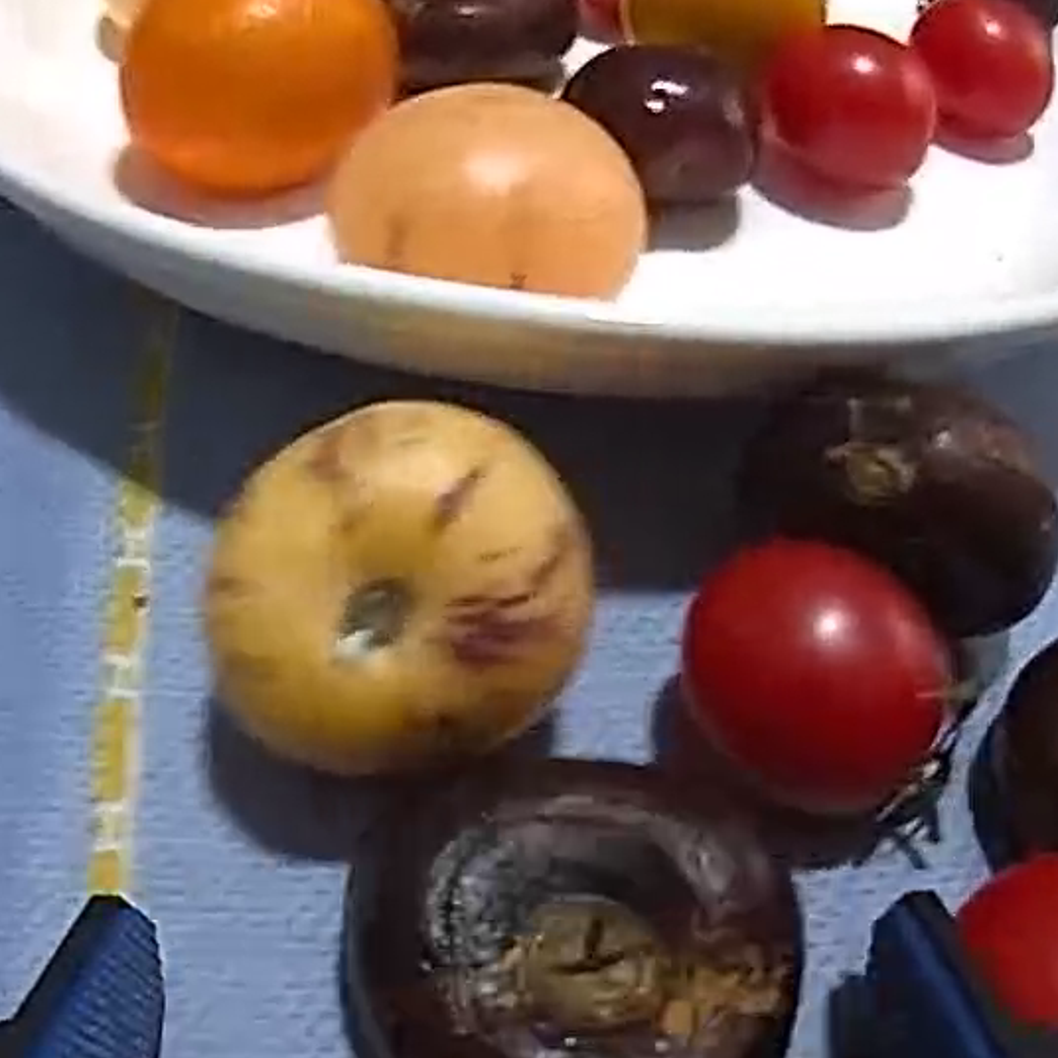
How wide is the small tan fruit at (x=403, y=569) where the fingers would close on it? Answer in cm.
3.9 centimetres.

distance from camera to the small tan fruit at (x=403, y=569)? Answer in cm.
11.6 centimetres.

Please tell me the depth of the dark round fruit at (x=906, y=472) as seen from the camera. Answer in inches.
5.0 inches.

